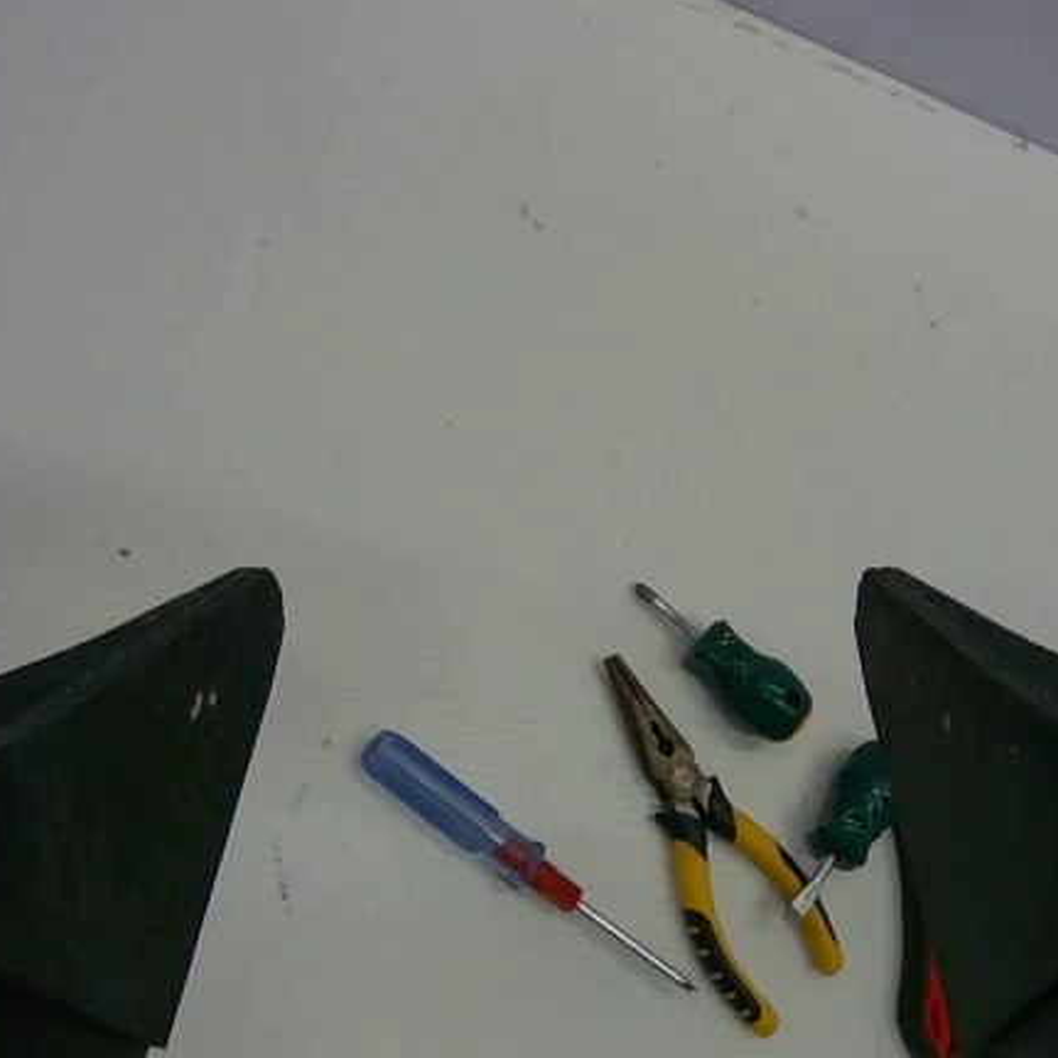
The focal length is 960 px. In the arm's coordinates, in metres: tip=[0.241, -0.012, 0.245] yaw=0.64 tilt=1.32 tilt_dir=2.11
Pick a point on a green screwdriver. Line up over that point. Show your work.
Green screwdriver: at (757, 688)
Where the gripper would land: (352, 775)
Gap right in the image ~ 0.168 m
Gap up in the image ~ 0.041 m
Image right, in the arm's axes = (cos(yaw), sin(yaw)) = (cos(0.64), sin(0.64)) = (0.802, 0.597)
Image up, in the arm's axes = (-sin(yaw), cos(yaw)) = (-0.597, 0.802)
Move = gap right * image right + gap up * image up = 0.168 * (0.802, 0.597) + 0.041 * (-0.597, 0.802) = (0.110, 0.133) m
New position = tip + move = (0.241, -0.012) + (0.110, 0.133) = (0.351, 0.121) m
Distance to move = sqrt(0.110**2 + 0.133**2) = 0.173 m
Lined up before the move (within 0.02 m)? 0.173 >= 0.02, so no
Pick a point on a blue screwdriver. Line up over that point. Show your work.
Blue screwdriver: at (418, 781)
Where the gripper would land: (352, 775)
Gap right in the image ~ 0.024 m
Gap up in the image ~ -0.003 m
Image right, in the arm's axes = (cos(yaw), sin(yaw)) = (cos(0.64), sin(0.64)) = (0.802, 0.597)
Image up, in the arm's axes = (-sin(yaw), cos(yaw)) = (-0.597, 0.802)
Move = gap right * image right + gap up * image up = 0.024 * (0.802, 0.597) + (-0.003) * (-0.597, 0.802) = (0.021, 0.012) m
New position = tip + move = (0.241, -0.012) + (0.021, 0.012) = (0.262, 0.000) m
Distance to move = sqrt(0.021**2 + 0.012**2) = 0.024 m
Lined up before the move (within 0.02 m)? 0.024 >= 0.02, so no
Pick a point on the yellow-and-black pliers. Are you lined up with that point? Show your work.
Yellow-and-black pliers: at (698, 806)
Where the gripper would land: (352, 775)
Gap right in the image ~ 0.146 m
Gap up in the image ~ -0.008 m
Image right, in the arm's axes = (cos(yaw), sin(yaw)) = (cos(0.64), sin(0.64)) = (0.802, 0.597)
Image up, in the arm's axes = (-sin(yaw), cos(yaw)) = (-0.597, 0.802)
Move = gap right * image right + gap up * image up = 0.146 * (0.802, 0.597) + (-0.008) * (-0.597, 0.802) = (0.122, 0.081) m
New position = tip + move = (0.241, -0.012) + (0.122, 0.081) = (0.363, 0.069) m
Distance to move = sqrt(0.122**2 + 0.081**2) = 0.146 m
Lined up (within 0.02 m)? 0.146 >= 0.02, so no
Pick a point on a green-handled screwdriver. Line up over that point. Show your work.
Green-handled screwdriver: at (860, 813)
Where the gripper would land: (352, 775)
Gap right in the image ~ 0.216 m
Gap up in the image ~ -0.011 m
Image right, in the arm's axes = (cos(yaw), sin(yaw)) = (cos(0.64), sin(0.64)) = (0.802, 0.597)
Image up, in the arm's axes = (-sin(yaw), cos(yaw)) = (-0.597, 0.802)
Move = gap right * image right + gap up * image up = 0.216 * (0.802, 0.597) + (-0.011) * (-0.597, 0.802) = (0.180, 0.120) m
New position = tip + move = (0.241, -0.012) + (0.180, 0.120) = (0.421, 0.108) m
Distance to move = sqrt(0.180**2 + 0.120**2) = 0.216 m
Lined up before the move (within 0.02 m)? 0.216 >= 0.02, so no
